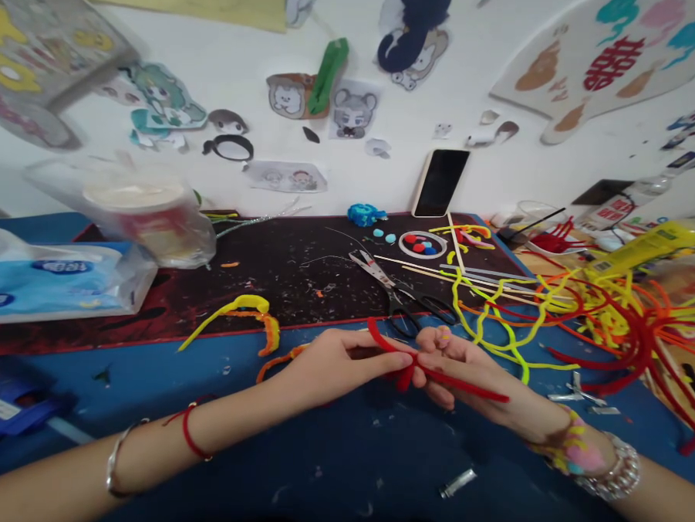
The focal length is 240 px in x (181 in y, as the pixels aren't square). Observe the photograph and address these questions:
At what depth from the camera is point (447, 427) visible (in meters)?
0.238

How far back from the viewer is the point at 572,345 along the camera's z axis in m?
0.338

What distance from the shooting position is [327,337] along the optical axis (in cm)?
20.7

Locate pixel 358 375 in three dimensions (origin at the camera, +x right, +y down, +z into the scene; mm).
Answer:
(9, 115, 180)

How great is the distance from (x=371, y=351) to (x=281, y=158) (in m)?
0.400

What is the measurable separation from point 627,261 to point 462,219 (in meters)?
0.343

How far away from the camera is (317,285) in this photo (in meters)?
0.350

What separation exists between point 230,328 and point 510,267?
1.558 feet

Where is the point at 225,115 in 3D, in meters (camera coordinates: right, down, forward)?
(-0.165, -0.261, 0.341)

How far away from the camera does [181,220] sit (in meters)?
0.269

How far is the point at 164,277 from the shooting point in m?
0.325

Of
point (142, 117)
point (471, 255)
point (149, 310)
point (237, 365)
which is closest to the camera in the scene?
point (237, 365)

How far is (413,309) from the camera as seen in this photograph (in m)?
0.339

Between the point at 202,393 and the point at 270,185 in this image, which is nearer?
the point at 202,393

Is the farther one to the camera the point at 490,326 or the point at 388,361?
the point at 490,326

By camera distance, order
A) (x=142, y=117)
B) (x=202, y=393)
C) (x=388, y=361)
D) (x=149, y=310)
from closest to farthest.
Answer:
(x=388, y=361), (x=202, y=393), (x=149, y=310), (x=142, y=117)

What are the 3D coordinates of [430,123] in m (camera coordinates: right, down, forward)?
(0.133, -0.288, 0.396)

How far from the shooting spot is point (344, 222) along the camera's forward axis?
19.34 inches

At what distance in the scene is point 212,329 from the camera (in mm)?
284

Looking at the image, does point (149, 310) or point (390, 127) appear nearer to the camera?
point (149, 310)

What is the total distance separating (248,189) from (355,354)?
41.2cm

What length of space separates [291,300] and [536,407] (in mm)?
280

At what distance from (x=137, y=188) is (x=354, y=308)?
0.281 m
